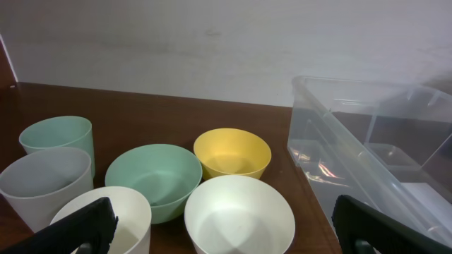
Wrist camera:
From the middle of the image, which direction, right or left, should a sideways sweep go so that it reaches the border having never met the green cup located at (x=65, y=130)?
right
Cropping away the half of the image without the green cup, which half would be kept, left or right?
left
